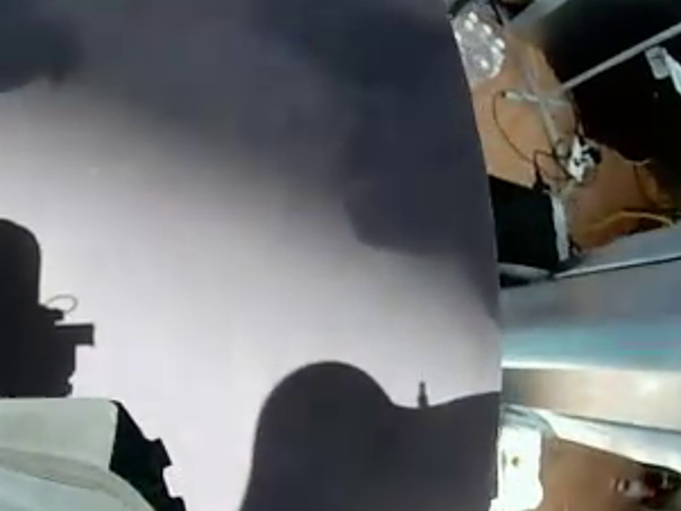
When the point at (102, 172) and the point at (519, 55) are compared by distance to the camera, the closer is the point at (102, 172).
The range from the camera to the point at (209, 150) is 0.376 m.
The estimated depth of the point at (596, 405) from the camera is 0.670 m.
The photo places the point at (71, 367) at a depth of 0.297 m.
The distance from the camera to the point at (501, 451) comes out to 0.898 m.
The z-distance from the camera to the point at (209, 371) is 0.338 m.
